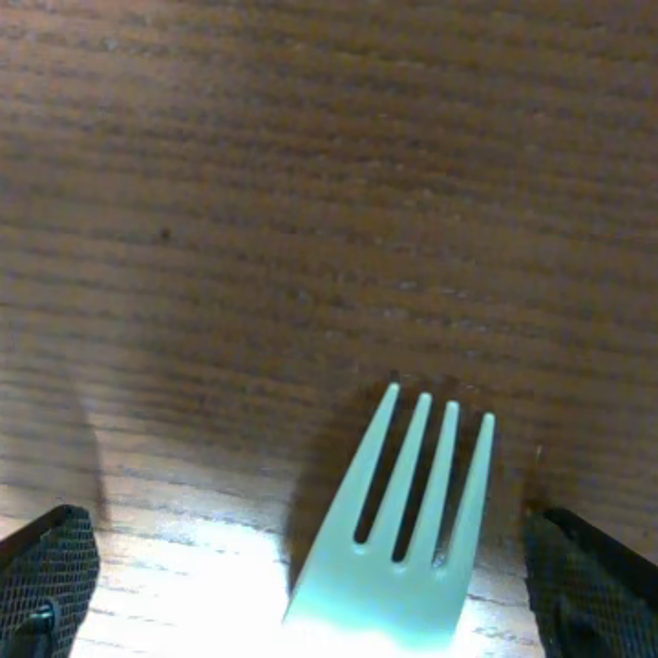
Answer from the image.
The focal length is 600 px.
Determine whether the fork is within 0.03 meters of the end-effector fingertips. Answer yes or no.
yes
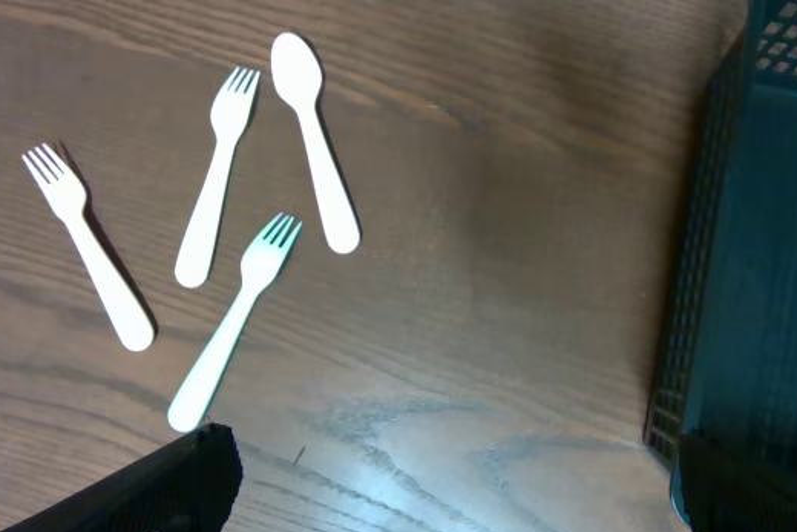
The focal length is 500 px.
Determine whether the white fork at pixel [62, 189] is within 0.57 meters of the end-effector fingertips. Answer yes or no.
yes
